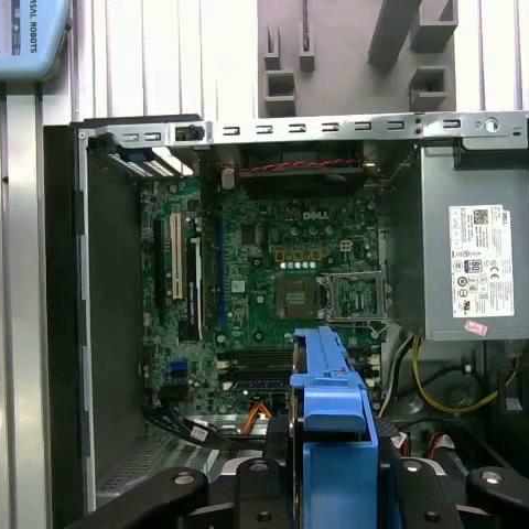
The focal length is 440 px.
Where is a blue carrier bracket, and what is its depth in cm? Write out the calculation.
Location: (339, 463)
Endpoints: (304, 431), (373, 425)
Apparent span = sqrt((373 - 304)^2 + (431 - 425)^2) = 69 px
Real span: about 2.1 cm
Depth = focal length * real span / apparent span = 440 * 2.1 / 69 = 13.4 cm
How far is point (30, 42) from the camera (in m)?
0.44
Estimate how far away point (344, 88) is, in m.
0.46
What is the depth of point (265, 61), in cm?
44.5
